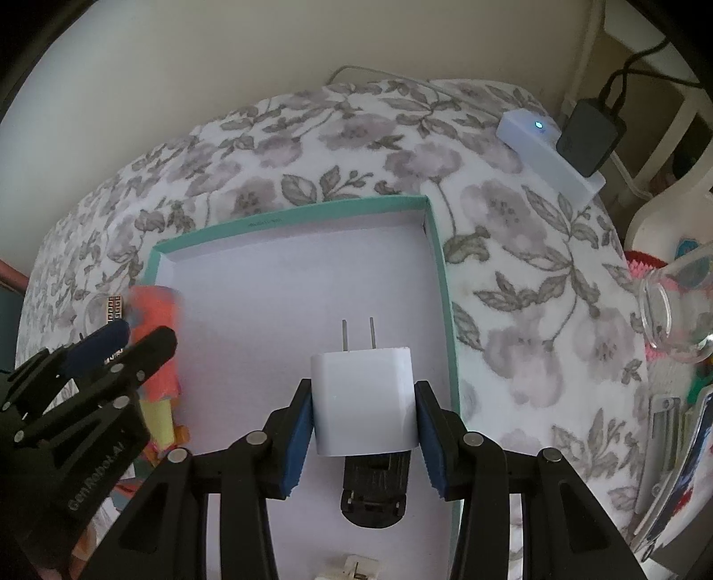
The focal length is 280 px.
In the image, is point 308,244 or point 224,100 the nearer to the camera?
point 308,244

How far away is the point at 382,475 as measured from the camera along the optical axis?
124 mm

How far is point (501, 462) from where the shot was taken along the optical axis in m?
0.061

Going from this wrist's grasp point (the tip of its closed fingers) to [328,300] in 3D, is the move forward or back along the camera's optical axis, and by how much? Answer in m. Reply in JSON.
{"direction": "forward", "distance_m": 0.050}

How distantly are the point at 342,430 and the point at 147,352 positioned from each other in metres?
0.101

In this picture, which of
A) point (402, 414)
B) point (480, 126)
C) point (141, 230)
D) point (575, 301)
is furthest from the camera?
point (141, 230)

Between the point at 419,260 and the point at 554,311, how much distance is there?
10.7cm

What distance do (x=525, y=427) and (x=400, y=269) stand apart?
0.136m

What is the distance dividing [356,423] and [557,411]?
0.144 metres

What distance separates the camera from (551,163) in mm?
175

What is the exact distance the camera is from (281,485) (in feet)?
0.200

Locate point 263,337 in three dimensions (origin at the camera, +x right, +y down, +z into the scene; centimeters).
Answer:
(-6.6, 1.6, 17.8)

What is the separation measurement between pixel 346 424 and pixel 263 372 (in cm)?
9.4

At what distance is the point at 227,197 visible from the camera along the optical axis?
0.732 feet

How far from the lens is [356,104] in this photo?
0.802 ft

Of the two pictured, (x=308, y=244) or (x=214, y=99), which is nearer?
(x=308, y=244)

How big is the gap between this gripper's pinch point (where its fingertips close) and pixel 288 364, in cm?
6.4

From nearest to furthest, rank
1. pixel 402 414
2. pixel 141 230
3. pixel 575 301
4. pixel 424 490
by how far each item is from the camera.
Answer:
pixel 402 414
pixel 424 490
pixel 575 301
pixel 141 230

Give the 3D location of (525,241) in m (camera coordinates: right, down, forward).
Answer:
(0.126, -0.056, 0.178)

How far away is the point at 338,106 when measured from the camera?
0.246 m

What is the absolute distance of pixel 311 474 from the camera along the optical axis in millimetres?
150

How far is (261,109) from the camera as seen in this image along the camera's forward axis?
26.9 centimetres

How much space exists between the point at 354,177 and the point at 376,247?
2.95 inches

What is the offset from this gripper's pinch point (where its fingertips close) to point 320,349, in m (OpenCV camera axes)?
(-0.027, -0.014, 0.042)

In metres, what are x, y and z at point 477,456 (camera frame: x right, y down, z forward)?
(0.033, 0.041, 0.066)

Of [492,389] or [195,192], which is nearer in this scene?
[492,389]

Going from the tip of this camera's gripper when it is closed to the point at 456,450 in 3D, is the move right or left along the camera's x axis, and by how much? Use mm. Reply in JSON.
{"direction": "right", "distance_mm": 27}
